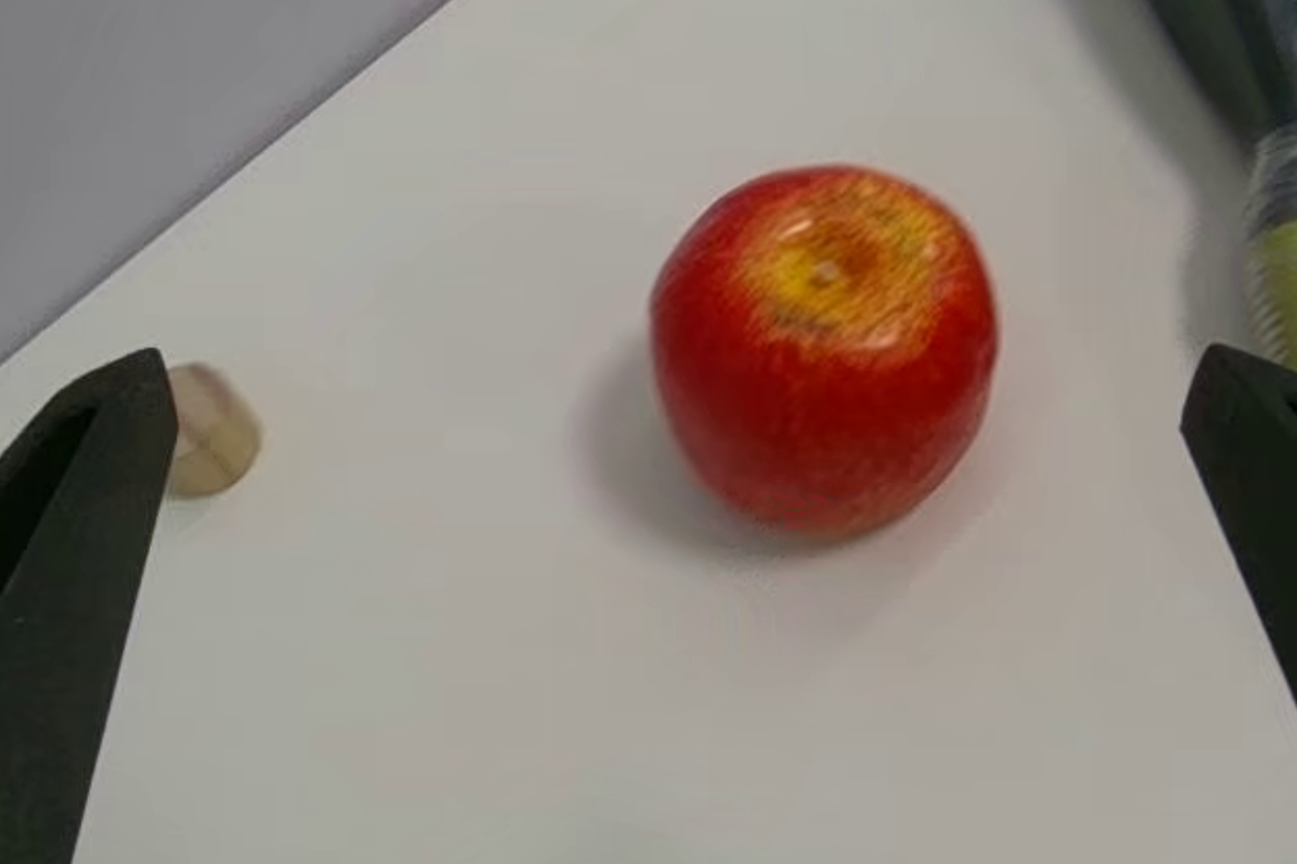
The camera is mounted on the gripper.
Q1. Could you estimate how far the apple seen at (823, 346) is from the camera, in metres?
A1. Approx. 0.278 metres.

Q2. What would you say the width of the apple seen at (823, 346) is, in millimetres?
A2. Approx. 74 millimetres.

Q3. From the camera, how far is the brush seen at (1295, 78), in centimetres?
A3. Approx. 31.8 centimetres.

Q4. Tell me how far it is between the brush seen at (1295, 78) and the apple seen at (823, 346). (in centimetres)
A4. Approx. 14.3 centimetres.

